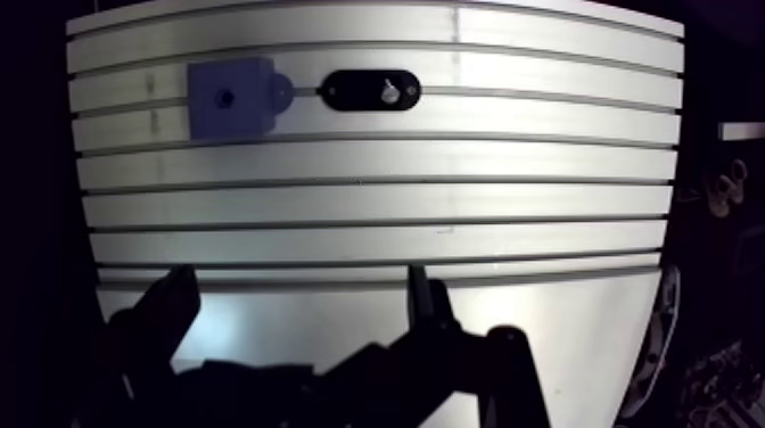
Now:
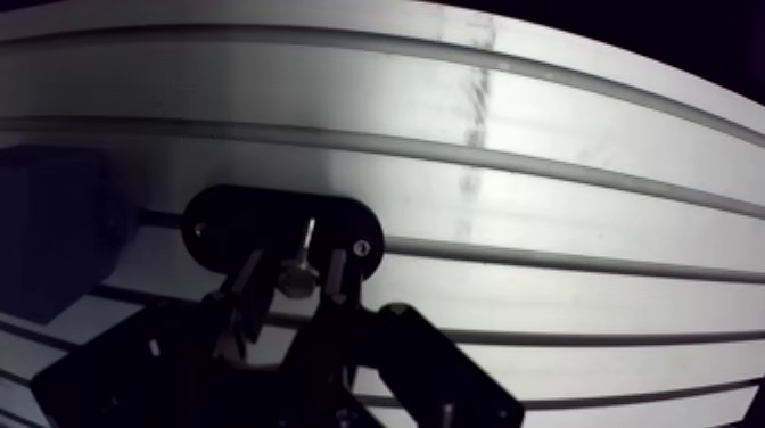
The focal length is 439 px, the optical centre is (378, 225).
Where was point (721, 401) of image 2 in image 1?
[643, 192]
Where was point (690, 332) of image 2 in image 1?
[600, 138]
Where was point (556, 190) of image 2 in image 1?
[497, 58]
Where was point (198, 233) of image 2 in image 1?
[332, 93]
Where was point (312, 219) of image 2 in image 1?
[386, 79]
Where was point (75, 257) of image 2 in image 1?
[267, 109]
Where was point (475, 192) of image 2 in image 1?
[459, 62]
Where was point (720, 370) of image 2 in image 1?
[633, 167]
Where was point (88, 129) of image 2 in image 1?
[256, 52]
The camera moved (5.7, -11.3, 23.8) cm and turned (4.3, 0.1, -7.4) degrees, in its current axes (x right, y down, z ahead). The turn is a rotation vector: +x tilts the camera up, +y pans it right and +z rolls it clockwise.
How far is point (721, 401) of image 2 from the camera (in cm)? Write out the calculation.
Match in image 1: (643, 192)
Lens distortion: too large to triangulate
Estimated depth ≈ 27.0 cm
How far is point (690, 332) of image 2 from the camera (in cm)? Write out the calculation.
Match in image 1: (600, 138)
Lens distortion: too large to triangulate
Estimated depth ≈ 25.0 cm
